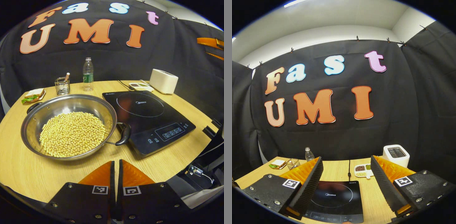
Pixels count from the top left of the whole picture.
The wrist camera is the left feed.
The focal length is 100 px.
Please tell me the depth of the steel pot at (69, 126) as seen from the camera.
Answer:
290mm
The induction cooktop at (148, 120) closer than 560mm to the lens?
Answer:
yes
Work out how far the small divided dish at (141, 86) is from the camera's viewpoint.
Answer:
623mm
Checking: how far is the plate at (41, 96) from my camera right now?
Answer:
459mm
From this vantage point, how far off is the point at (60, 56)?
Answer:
568mm
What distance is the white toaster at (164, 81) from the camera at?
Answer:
540mm
